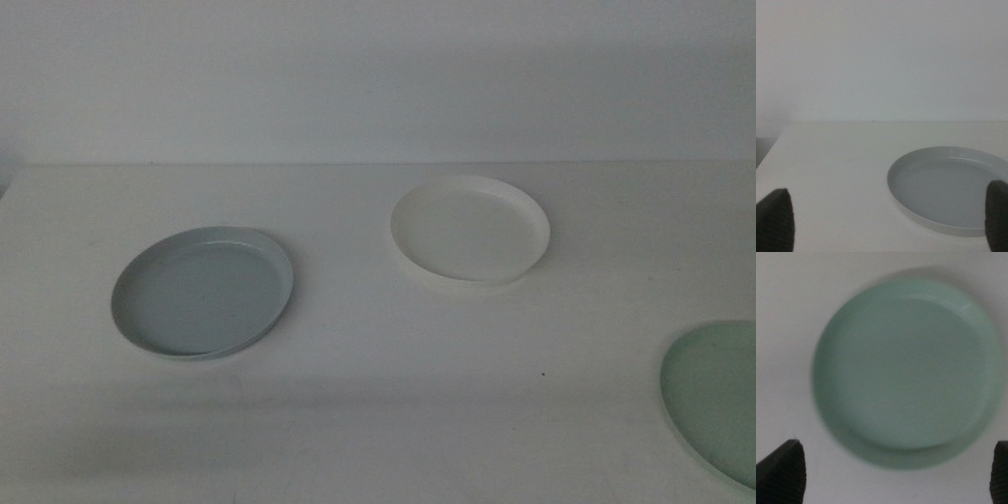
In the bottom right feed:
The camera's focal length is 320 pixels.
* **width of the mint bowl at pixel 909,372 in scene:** 8 inches.
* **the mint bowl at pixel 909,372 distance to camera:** 13 inches.
